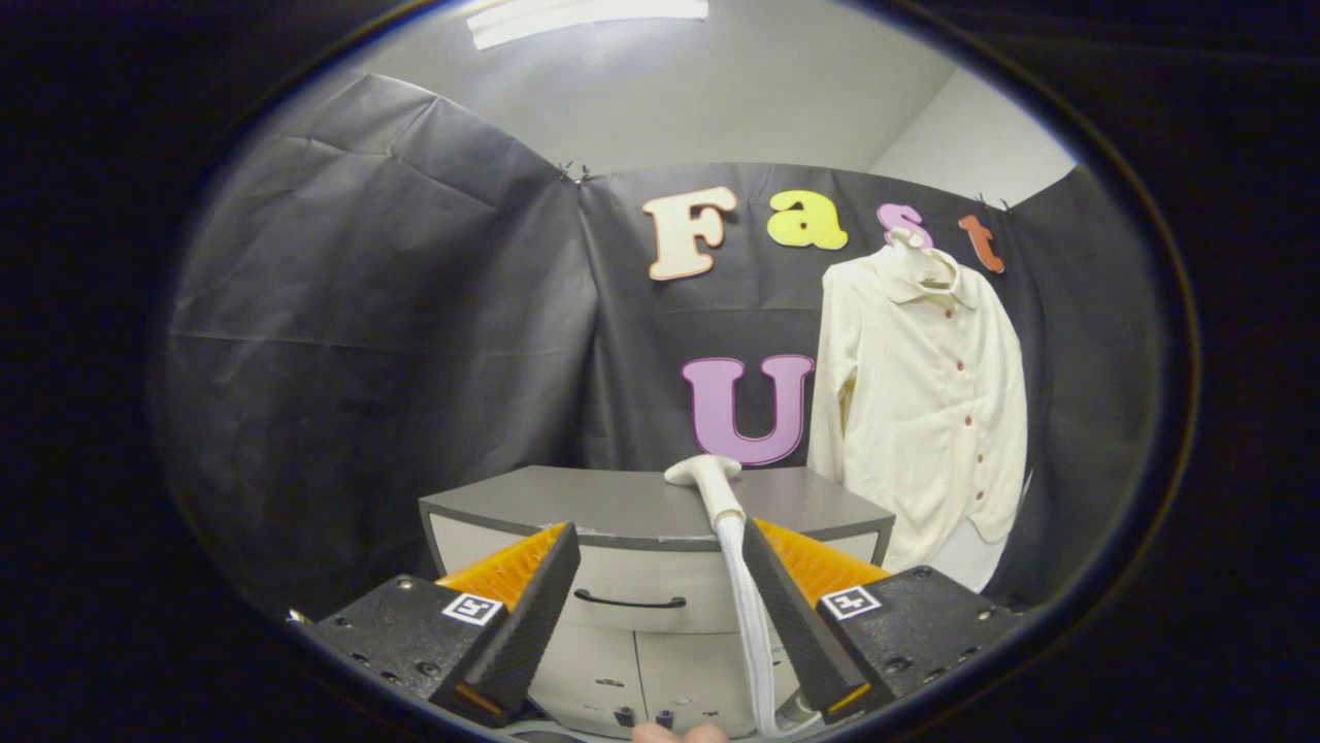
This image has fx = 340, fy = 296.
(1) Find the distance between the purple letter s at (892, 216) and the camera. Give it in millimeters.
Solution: ~764 mm
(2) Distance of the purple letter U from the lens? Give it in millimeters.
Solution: ~794 mm
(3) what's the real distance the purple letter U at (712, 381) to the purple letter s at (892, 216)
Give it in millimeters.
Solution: ~857 mm
